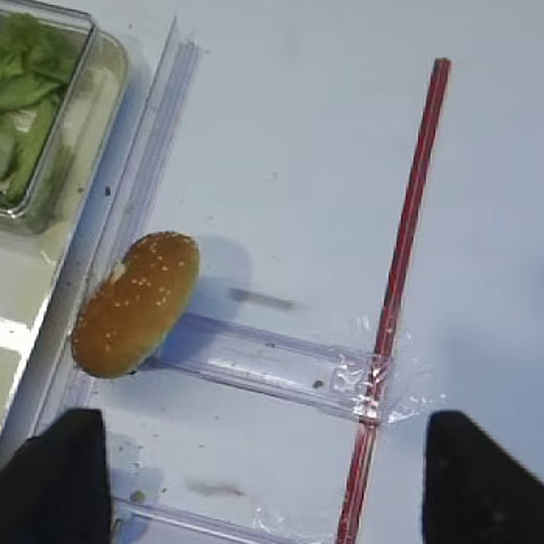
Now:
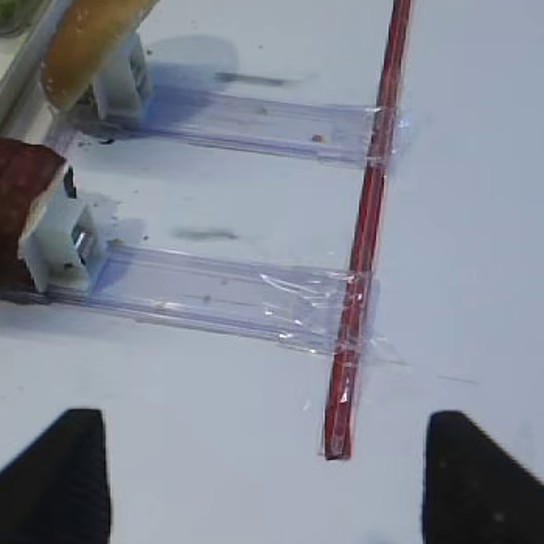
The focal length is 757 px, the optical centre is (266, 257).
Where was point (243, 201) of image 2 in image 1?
[249, 452]
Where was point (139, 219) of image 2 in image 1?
[158, 468]
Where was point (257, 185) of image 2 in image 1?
[262, 435]
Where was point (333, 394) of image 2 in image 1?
out of view
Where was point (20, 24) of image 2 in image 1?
[45, 219]
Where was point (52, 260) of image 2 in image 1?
out of view
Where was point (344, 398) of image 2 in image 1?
out of view
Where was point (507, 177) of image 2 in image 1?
hidden
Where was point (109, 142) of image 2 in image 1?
[131, 373]
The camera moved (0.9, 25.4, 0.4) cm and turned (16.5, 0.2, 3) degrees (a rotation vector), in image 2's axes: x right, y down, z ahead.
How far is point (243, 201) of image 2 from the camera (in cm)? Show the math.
Same point in image 1: (249, 452)
Lens distortion: small
Without the rotation = (249, 452) rotated by (-16.5, -0.2, -3) degrees = (262, 712)
Parallax in y = 712 - 201 = 511 px
Pixels from centre = 712 - 257 = 455 px
Depth = (focal length * move down - pixels from centre * move ahead) / parallax = (757 * 25.4 - 455 * 0.4) / 511 = (19227.8 - 182) / 511 = 19045.8 / 511 = 37.3 cm
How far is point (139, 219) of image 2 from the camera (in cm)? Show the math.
Same point in image 1: (158, 468)
Lens distortion: small
Without the rotation = (158, 468) rotated by (-16.5, -0.2, -3) degrees = (159, 738)
Parallax in y = 738 - 219 = 519 px
Pixels from centre = 738 - 257 = 481 px
Depth = (focal length * move down - pixels from centre * move ahead) / parallax = (757 * 25.4 - 481 * 0.4) / 519 = (19227.8 - 192.4) / 519 = 19035.4 / 519 = 36.7 cm
